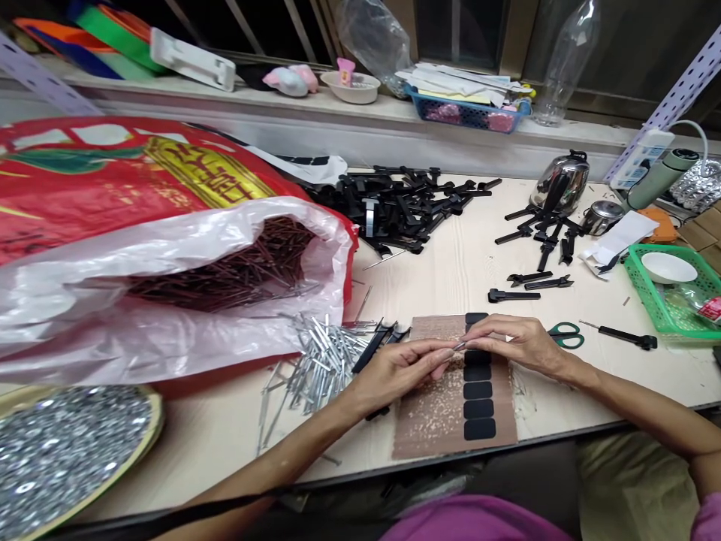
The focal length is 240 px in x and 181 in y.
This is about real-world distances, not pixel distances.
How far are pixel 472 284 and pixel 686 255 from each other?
0.500 meters

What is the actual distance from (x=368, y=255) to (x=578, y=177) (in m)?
0.525

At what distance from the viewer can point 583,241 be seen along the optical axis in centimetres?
43.9

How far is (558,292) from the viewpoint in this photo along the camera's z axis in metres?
0.367

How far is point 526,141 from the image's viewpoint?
563mm

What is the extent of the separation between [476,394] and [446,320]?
148 mm

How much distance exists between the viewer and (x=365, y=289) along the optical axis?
1.623ft

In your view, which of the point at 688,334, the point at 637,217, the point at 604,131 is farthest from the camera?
the point at 604,131

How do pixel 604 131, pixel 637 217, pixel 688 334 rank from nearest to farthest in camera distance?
pixel 688 334 → pixel 637 217 → pixel 604 131

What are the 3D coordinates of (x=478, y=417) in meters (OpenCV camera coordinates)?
(0.132, 0.255, 0.285)

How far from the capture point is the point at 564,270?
39.1 centimetres

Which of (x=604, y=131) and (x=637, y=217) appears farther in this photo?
(x=604, y=131)

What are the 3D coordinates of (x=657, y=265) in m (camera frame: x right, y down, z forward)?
(0.559, -0.017, 0.287)

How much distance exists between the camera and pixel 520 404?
28.6cm

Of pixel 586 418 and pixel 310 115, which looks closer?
pixel 586 418

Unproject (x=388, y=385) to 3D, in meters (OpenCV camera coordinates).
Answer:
(0.022, 0.146, 0.251)

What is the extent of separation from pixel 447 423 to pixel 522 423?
0.104 metres

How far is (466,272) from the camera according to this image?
0.458 metres

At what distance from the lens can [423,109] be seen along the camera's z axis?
55.1 centimetres

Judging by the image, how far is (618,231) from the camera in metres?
0.368

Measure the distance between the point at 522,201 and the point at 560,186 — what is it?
0.157m

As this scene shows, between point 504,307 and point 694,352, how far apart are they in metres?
0.379

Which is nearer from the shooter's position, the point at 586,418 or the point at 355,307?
the point at 586,418
